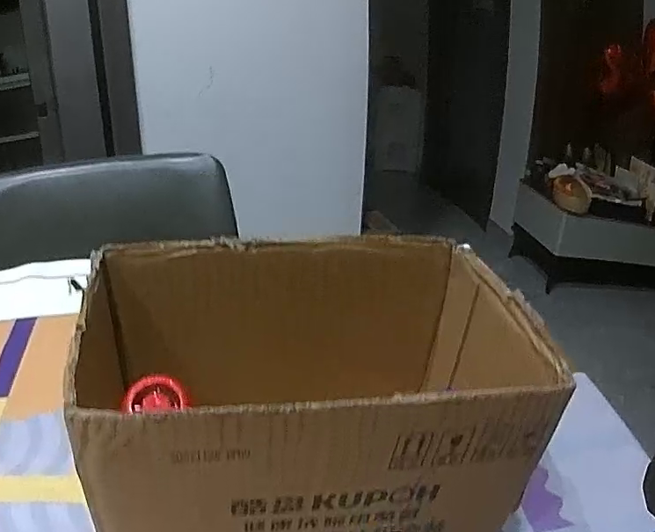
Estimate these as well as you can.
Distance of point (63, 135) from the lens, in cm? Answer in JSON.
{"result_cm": 145.3}
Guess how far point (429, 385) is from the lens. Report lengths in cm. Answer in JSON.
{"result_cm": 39.6}
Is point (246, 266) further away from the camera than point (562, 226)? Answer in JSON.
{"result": false}
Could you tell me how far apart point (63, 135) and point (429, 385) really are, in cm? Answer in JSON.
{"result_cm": 143.5}
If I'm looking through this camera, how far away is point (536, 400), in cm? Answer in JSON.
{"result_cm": 22.9}
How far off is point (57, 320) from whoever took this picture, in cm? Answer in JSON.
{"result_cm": 51.0}
